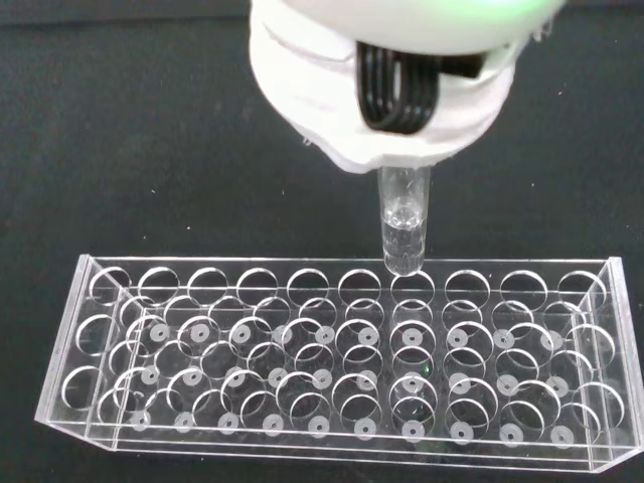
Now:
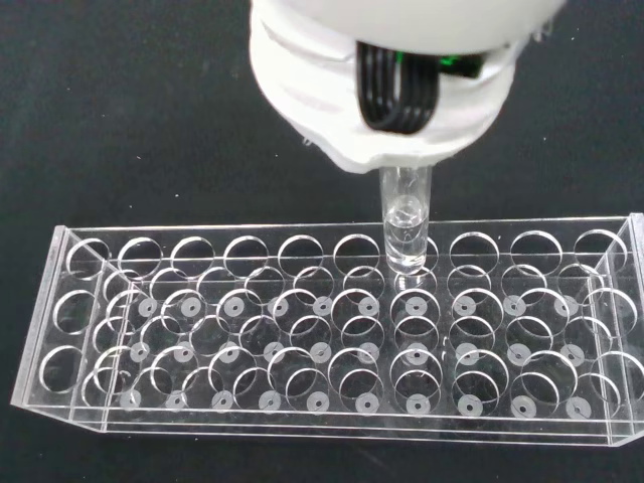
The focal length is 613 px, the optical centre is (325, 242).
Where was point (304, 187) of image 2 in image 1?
[309, 223]
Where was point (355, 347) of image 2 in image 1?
[357, 373]
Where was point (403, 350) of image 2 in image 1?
[400, 378]
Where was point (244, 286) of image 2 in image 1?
[252, 314]
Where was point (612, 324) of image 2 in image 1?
[593, 358]
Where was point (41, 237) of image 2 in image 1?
[59, 264]
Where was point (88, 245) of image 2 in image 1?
[108, 273]
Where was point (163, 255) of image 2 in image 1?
[180, 283]
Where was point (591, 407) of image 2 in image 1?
[573, 434]
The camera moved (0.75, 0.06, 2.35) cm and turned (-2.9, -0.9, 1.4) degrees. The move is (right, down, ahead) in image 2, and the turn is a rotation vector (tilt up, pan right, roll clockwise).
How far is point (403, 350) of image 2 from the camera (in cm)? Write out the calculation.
Same point in image 1: (400, 378)
Lens distortion: small
Without the rotation = (400, 378) rotated by (2.9, 0.9, -1.4) degrees = (412, 344)
Shift in x = 412 - 403 = 9 px, too small to triangulate
Estimated depth ~ 30.1 cm
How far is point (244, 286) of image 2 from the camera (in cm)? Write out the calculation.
Same point in image 1: (252, 314)
Lens distortion: small
Without the rotation = (252, 314) rotated by (2.9, 0.9, -1.4) degrees = (263, 284)
Shift in x = 263 - 244 = 19 px
Pixels from centre = 263 - 325 = -62 px
Depth = (focal length * move right - pixels from centre * move ahead) / shift = (613 * 0.75 - (-62) * 2.35) / 19 = (459.75 - (-145.7)) / 19 = 605.45 / 19 = 31.9 cm
